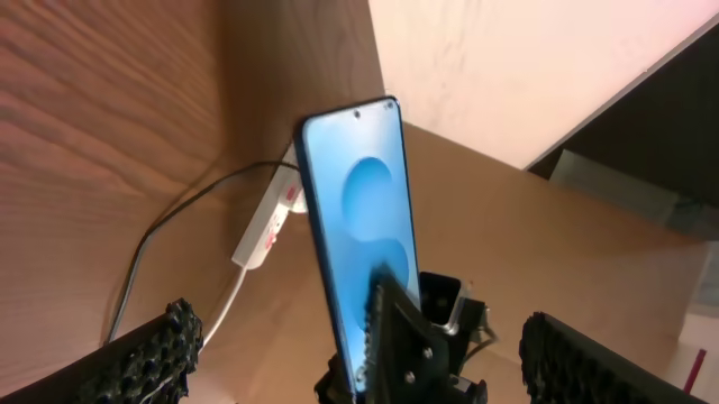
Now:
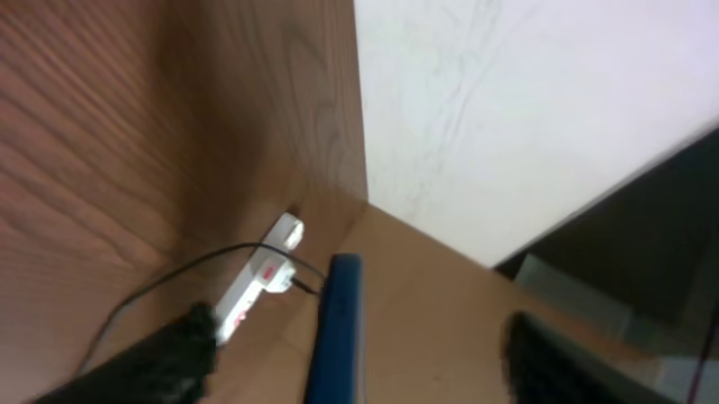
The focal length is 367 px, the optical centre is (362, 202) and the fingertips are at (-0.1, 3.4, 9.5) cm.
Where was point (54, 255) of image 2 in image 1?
[55, 187]
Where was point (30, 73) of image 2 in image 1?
out of view
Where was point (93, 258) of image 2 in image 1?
[100, 188]
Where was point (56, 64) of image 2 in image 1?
out of view
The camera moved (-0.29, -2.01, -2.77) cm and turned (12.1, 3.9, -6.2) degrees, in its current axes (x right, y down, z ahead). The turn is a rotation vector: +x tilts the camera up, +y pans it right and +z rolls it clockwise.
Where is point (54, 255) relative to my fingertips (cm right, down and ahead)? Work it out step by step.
In image 1: (55, 187)
Lens distortion: small
With the camera's turn undone = (55, 187) rotated by (-12.1, -3.9, 6.2) degrees = (8, 229)
Parallax in x = 8 - 54 = -46 px
Pixels from centre = 8 - 362 = -354 px
Depth = (focal length * move right - pixels from centre * move ahead) / parallax = (367 * (-0.29) - (-354) * (-2.77)) / (-46) = (-106.43 - 980.58) / (-46) = -1087.01 / (-46) = 23.6 cm
Right of the camera ~ -20.1 cm
Down from the camera ~ 3.5 cm
From the fingertips = (right, down, depth) - fingertips = (-20.1, 3.5, 23.6) - (-0.1, 3.4, 9.5) = (-20.0, 0.1, 14.1) cm
Is that point where the fingertips would close? no
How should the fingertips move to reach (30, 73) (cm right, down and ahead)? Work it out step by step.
In image 1: out of view, so can't triangulate
Depth by eye ~ 17.7 cm
Right of the camera ~ -16.2 cm
Down from the camera ~ -6.3 cm
From the fingertips = (right, down, depth) - fingertips = (-16.2, -6.3, 17.7) - (-0.1, 3.4, 9.5) = (-16.1, -9.7, 8.2) cm
Is that point where the fingertips would close? no
